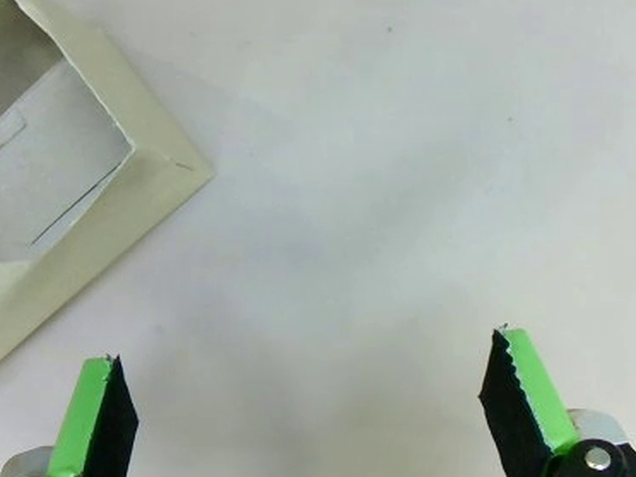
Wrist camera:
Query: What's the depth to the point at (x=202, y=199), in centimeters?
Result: 24.2 centimeters
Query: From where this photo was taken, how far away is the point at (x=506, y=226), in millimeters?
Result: 233 millimeters
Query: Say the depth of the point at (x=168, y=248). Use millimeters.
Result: 242 millimeters
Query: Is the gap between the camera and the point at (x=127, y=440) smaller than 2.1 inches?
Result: no
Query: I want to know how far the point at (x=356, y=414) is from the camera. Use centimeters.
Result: 23.7 centimeters
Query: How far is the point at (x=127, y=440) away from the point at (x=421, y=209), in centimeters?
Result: 14.7 centimeters
